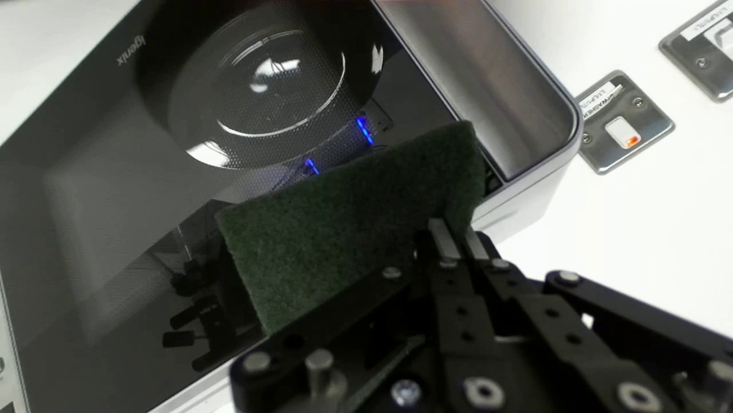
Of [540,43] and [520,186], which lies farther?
[540,43]

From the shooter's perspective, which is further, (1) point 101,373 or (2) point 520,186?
(1) point 101,373

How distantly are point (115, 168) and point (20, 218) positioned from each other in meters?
0.097

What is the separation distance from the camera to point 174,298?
228mm

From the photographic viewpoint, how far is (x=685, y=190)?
1.230 ft

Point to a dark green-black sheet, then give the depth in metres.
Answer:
(349, 229), 0.173 metres

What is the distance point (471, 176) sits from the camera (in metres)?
0.164

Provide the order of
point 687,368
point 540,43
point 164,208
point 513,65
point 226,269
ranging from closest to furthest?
1. point 687,368
2. point 513,65
3. point 226,269
4. point 164,208
5. point 540,43

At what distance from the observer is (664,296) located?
37.3 cm

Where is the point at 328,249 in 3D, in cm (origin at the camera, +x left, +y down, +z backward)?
(1.4, 1.9, -17.5)

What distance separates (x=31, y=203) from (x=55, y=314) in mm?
87

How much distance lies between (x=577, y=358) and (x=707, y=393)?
3.3 cm

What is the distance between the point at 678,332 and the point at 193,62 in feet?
0.878

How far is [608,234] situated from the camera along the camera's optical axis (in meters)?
0.396

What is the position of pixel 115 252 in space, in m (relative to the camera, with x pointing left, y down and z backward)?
(0.157, 0.029, -0.251)

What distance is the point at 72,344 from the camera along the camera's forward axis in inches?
9.86

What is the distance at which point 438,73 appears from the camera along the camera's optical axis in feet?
0.587

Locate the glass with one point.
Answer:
[102,190]

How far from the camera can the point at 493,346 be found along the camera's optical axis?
8.3cm
